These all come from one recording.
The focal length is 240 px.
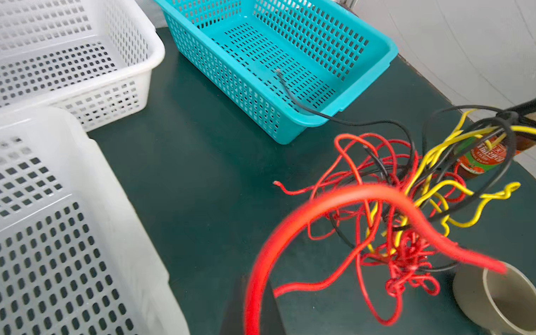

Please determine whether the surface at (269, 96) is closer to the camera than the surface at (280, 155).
Yes
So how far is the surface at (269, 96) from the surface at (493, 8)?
Approximately 19.7 in
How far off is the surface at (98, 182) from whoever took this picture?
Approximately 7.5 in
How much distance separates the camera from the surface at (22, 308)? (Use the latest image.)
Approximately 8.5 in
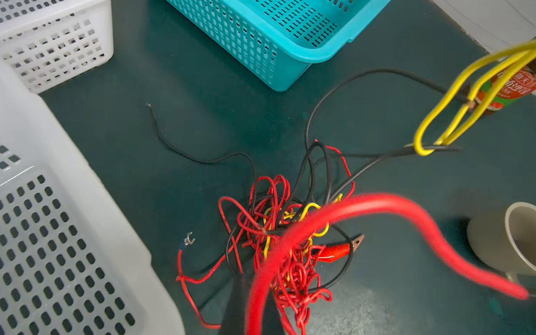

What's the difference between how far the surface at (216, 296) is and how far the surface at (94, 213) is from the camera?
Approximately 3.7 in
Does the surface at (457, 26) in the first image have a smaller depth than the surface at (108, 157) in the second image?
No
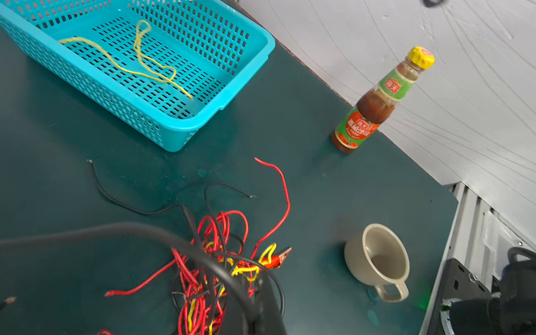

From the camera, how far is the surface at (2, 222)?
Approximately 8.6 in
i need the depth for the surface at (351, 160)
Approximately 18.2 in
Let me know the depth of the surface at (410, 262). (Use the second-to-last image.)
Approximately 11.2 in
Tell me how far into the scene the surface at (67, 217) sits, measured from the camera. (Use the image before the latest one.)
Approximately 8.7 in
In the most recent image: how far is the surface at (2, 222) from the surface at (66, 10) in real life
Approximately 12.9 in
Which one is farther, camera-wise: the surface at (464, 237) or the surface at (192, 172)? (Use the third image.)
The surface at (464, 237)
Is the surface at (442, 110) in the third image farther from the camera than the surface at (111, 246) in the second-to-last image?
Yes
